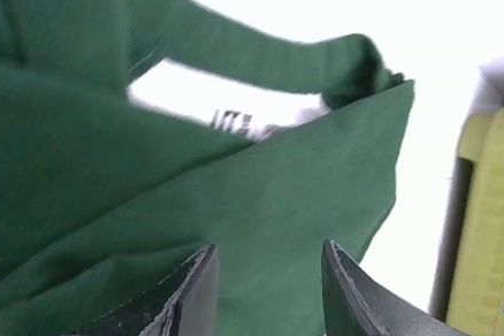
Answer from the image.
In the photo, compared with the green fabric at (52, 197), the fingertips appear lower.
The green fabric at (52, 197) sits 2.6 in from the gripper's fingertips.
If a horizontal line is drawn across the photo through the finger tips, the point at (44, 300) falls below it.
